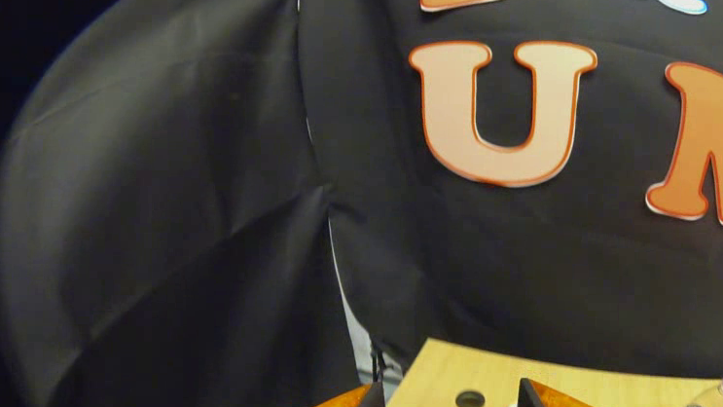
Q1. What distance separates the surface at 452,256 from the camera (centimetres)? Leave out the unit.
A1. 64.2

Q2. What distance separates the surface at 637,315 from the camera (centimetres)? Leave out the unit.
A2. 36.1

Q3. What distance separates the surface at 588,197 from the camera (centimetres)? Leave out the unit.
A3. 41.4

Q4. What distance separates the surface at 485,343 from the camera (centimetres)? Leave out the unit.
A4. 62.9

Q5. What distance separates the surface at 570,237 from the camera (centimetres)? Leave out the unit.
A5. 44.2

